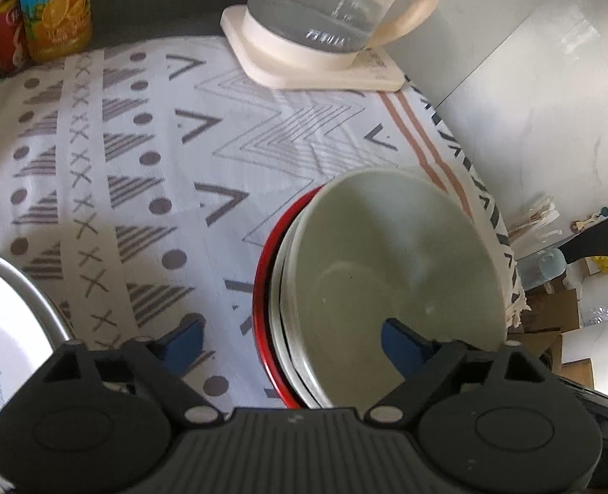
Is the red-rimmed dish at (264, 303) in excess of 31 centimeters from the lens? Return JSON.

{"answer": false}

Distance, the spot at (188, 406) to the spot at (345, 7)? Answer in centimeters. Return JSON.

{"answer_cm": 31.7}

